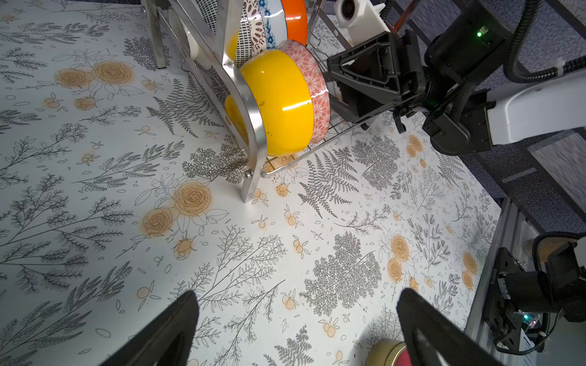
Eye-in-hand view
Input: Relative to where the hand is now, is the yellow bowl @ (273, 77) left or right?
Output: left
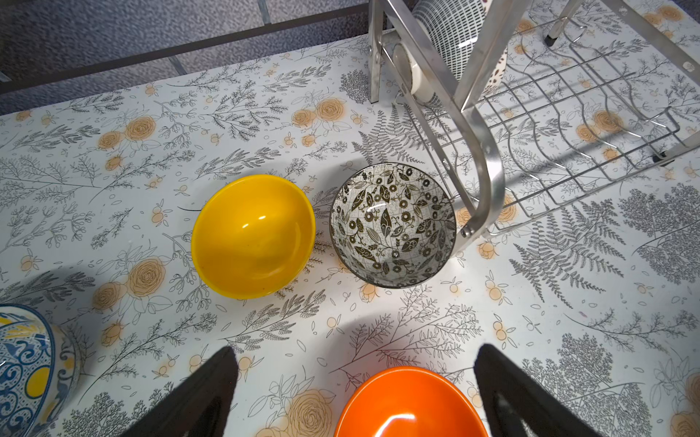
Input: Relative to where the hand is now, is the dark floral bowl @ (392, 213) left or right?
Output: right
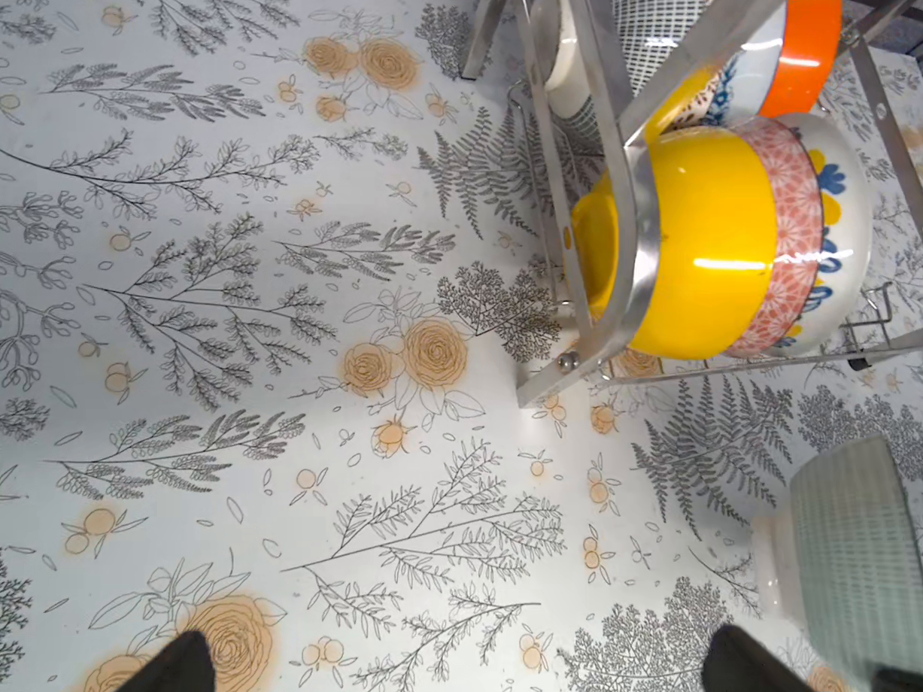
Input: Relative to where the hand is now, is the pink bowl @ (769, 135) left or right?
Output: right
